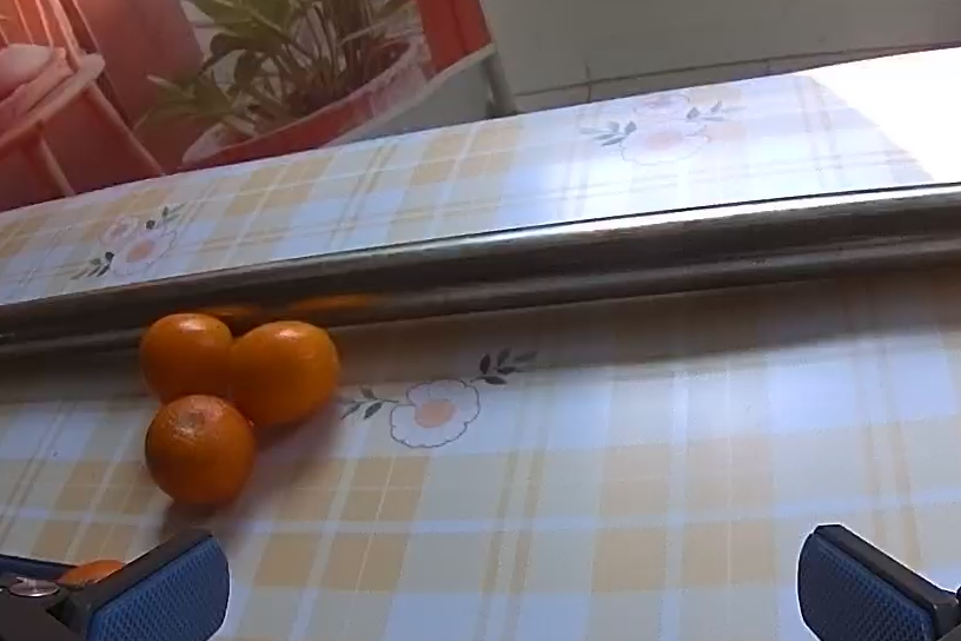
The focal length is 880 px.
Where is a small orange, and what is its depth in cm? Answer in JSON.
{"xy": [198, 448], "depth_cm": 27.0}
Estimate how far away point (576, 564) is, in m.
0.232
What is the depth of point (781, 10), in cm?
130.9
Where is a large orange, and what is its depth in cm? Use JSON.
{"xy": [185, 347], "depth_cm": 30.7}
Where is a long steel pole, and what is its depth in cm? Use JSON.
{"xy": [918, 224], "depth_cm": 26.2}
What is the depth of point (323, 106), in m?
1.087
